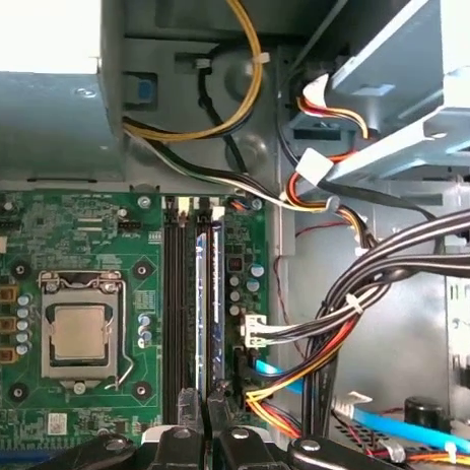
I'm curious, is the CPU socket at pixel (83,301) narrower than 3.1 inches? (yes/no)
Yes
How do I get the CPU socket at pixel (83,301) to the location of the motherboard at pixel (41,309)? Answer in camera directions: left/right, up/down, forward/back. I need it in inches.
Left 1.0 inches / down 0.2 inches / back 0.0 inches
